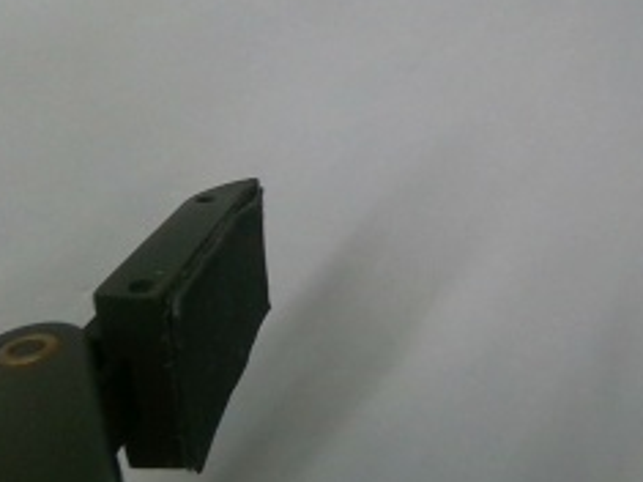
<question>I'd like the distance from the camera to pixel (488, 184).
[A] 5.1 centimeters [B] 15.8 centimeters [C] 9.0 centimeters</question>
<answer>[B]</answer>
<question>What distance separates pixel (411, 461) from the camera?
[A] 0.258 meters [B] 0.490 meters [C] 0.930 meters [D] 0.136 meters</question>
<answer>[D]</answer>
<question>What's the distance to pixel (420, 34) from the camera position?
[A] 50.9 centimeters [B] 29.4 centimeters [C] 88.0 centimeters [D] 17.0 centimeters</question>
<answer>[D]</answer>
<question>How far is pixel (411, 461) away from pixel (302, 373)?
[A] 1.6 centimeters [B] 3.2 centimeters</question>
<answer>[B]</answer>
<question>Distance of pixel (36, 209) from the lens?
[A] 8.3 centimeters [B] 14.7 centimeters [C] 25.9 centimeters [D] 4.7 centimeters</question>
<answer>[B]</answer>
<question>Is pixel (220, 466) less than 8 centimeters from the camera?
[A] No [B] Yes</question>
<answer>[A]</answer>
